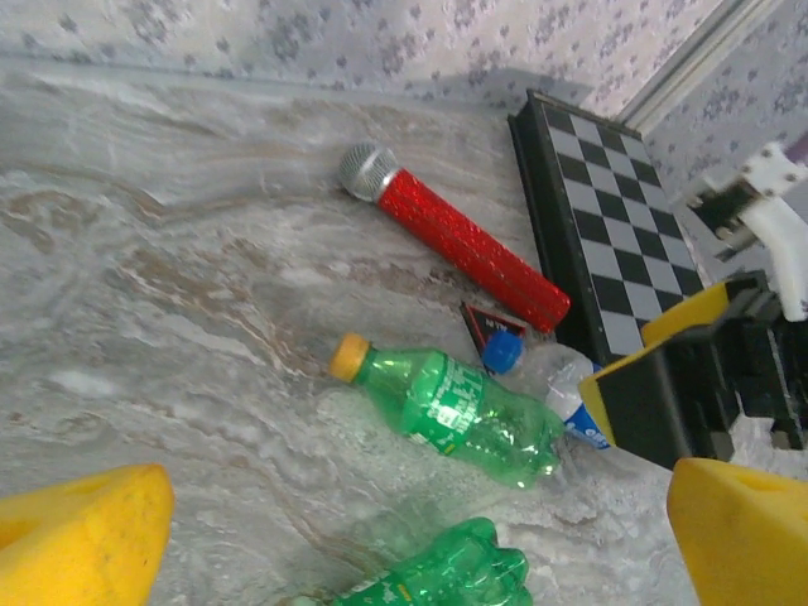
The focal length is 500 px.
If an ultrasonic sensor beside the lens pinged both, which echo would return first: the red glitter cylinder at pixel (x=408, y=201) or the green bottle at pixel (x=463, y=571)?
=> the green bottle
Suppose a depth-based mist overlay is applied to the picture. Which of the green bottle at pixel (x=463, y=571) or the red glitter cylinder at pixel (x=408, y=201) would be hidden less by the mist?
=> the green bottle
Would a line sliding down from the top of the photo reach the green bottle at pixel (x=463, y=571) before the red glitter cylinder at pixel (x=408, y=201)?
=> no
